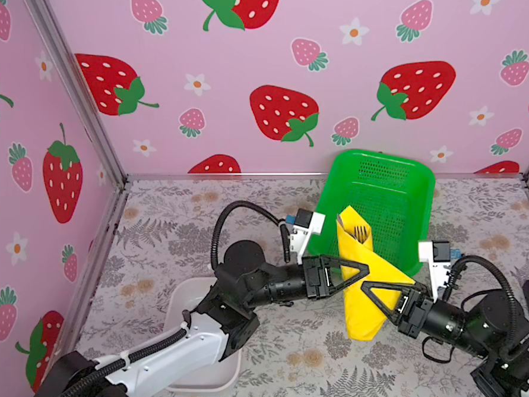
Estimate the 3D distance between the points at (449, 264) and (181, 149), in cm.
83.0
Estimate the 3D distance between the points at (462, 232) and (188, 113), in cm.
77.3
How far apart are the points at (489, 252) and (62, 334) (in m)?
1.035
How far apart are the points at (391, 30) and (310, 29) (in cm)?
17.9
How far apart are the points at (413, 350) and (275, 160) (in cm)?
62.2
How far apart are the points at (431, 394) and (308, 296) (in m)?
0.407
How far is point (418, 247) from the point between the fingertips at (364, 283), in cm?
10.2
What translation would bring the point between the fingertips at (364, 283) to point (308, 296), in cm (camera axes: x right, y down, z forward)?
-8.9, 1.1, -5.1
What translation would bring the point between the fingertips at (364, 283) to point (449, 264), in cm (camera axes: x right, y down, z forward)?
12.5, -3.3, -2.9
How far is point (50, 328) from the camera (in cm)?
94.5
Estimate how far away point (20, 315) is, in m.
0.835
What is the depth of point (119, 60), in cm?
101.6
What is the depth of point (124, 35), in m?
0.954
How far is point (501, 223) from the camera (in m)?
1.138
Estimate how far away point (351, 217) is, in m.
0.713
